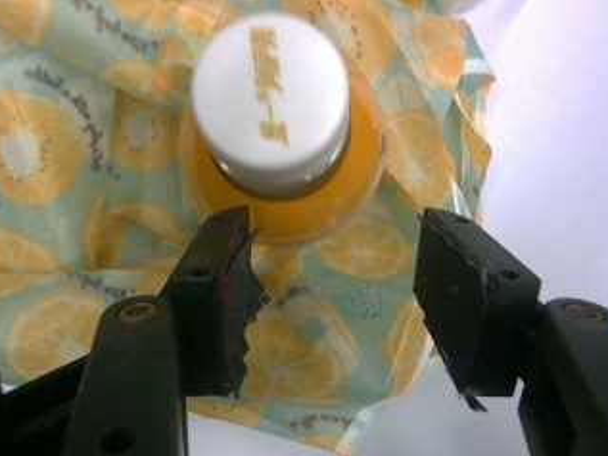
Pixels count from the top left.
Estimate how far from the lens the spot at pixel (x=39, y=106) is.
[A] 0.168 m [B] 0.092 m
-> A
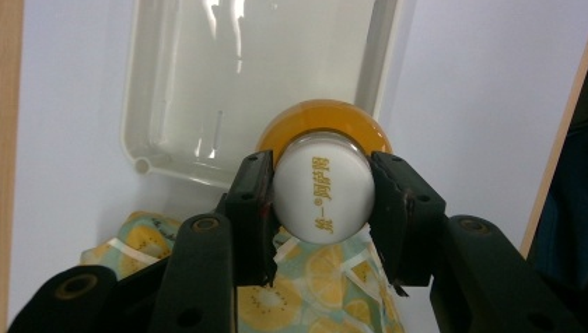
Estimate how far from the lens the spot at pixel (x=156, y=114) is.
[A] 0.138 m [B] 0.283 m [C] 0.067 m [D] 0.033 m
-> B
